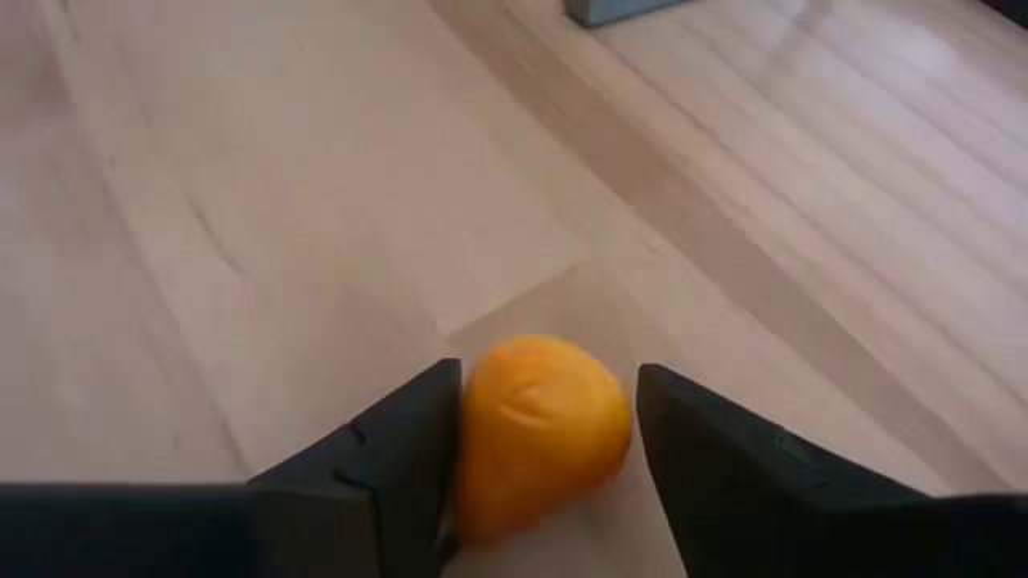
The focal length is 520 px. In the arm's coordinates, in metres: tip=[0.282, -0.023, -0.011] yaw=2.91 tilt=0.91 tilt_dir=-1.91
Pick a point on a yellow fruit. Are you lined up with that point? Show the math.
Yellow fruit: at (548, 415)
Where the gripper would land if lowered straight down: (560, 380)
Offset right in the picture ≈ -0.006 m
Offset up in the picture ≈ -0.013 m
Picture right, in the arm's axes = (cos(yaw), sin(yaw)) = (cos(2.91), sin(2.91)) = (-0.973, 0.230)
Picture up, in the arm's axes = (-sin(yaw), cos(yaw)) = (-0.230, -0.973)
Move = offset right * picture right + offset up * picture up = -0.006 * (-0.973, 0.230) + (-0.013) * (-0.230, -0.973) = (0.009, 0.011) m
New position = tip + move = (0.282, -0.023) + (0.009, 0.011) = (0.291, -0.012) m
Distance to move = sqrt(0.009^2 + 0.011^2) = 0.014 m
Lined up (within 0.02 m)? 0.014 < 0.02, so yes
